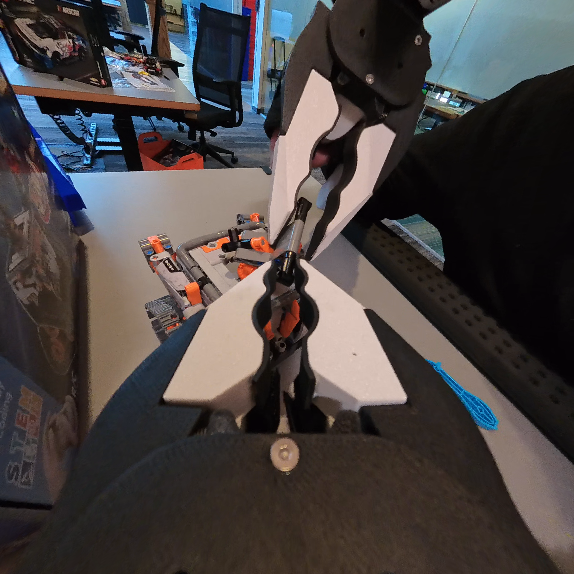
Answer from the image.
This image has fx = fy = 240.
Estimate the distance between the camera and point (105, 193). 41.7 cm.
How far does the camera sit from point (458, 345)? 31.7 cm.
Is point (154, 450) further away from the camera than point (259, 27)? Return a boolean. False
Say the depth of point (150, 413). 6.0 cm.
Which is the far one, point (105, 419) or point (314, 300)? Point (314, 300).
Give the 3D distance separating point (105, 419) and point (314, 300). 7.3 cm.
